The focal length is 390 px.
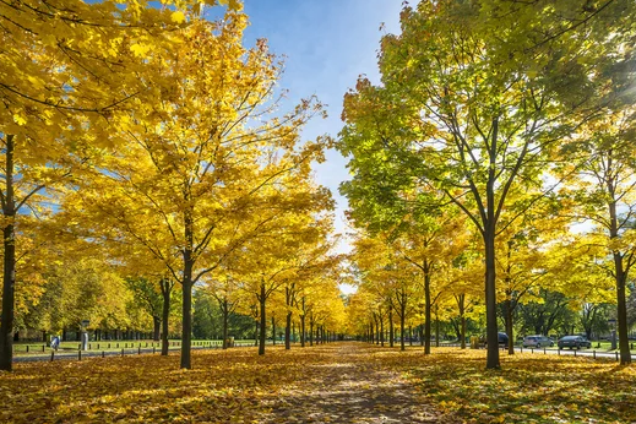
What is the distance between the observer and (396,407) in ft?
24.1

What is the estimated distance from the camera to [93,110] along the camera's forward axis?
14.6ft

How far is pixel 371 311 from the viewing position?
174ft

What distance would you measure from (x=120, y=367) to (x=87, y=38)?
14178 mm

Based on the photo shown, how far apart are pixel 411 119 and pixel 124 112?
10.7 m

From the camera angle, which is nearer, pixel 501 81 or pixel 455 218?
pixel 501 81

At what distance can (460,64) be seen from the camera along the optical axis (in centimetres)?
1304

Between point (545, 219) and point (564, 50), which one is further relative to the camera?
point (545, 219)

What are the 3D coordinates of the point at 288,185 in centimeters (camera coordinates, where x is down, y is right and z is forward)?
(-91, -99, 1347)

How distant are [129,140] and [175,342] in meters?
55.7

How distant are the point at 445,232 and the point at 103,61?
18.0m

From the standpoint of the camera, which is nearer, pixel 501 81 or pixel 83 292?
pixel 501 81

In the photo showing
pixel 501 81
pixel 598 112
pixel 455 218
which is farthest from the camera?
pixel 455 218

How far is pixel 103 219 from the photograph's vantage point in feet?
36.1

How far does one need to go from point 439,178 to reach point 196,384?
30.0ft

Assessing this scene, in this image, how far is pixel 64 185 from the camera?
13.7m

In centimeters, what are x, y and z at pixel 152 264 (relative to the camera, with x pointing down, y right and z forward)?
(194, -614, 1484)

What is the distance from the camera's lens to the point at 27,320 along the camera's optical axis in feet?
134

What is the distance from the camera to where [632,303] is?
53419 millimetres

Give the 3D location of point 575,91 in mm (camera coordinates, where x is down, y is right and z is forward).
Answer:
(-2360, 5036, 7346)

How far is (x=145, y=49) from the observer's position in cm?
456

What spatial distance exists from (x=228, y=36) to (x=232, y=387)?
9657 millimetres

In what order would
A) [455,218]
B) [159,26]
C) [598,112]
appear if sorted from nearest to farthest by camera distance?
[159,26], [598,112], [455,218]
